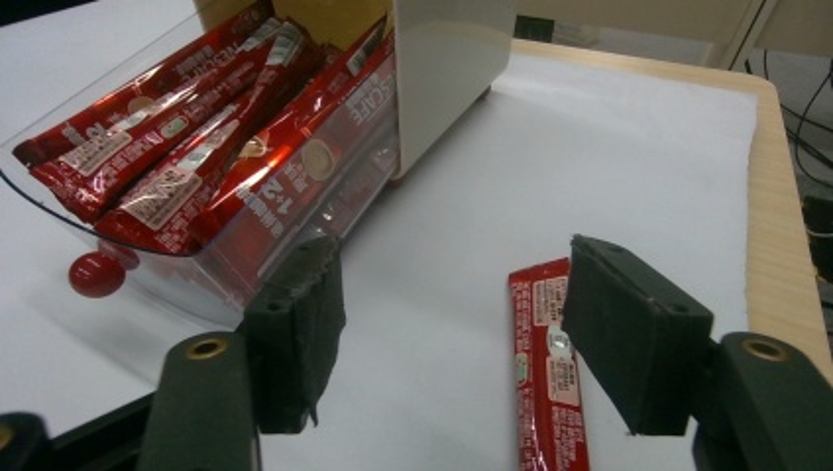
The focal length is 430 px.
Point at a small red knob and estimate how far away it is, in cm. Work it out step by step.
Location: (97, 269)
Edge pixels: (79, 258), (112, 291)
Size in the image = √((112 - 79)² + (291 - 258)²) = 47 px
True size ≈ 1.6 cm
Distance from the camera = focal length · true size / size in the image = 430 · 1.6 / 47 = 14.6 cm
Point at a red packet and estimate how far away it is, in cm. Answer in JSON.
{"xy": [551, 417], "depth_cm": 13.9}
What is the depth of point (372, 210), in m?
0.231
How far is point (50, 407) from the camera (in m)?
0.156
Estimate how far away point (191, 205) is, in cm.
15.5
